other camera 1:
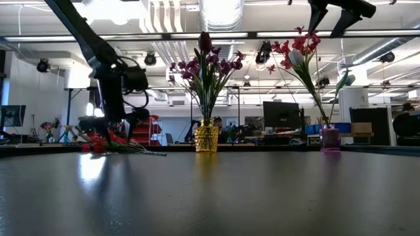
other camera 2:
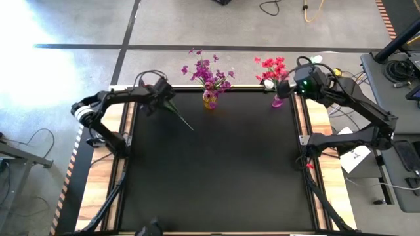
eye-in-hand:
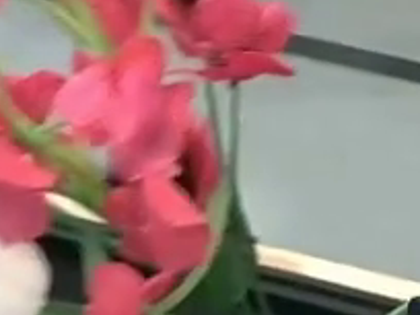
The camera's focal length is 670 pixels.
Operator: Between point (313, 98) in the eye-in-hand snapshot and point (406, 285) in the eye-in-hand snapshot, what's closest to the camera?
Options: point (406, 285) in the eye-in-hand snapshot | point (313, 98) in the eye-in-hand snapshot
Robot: point (406, 285) in the eye-in-hand snapshot
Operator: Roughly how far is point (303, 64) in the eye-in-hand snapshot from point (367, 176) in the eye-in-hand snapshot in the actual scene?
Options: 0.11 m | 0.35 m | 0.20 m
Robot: 0.35 m
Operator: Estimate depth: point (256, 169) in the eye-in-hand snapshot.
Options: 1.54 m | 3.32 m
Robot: 1.54 m
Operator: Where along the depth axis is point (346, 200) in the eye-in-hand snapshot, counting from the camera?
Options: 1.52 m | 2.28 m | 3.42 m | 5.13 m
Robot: 1.52 m
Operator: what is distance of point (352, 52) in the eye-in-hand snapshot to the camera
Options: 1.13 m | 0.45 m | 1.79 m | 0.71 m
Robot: 1.79 m
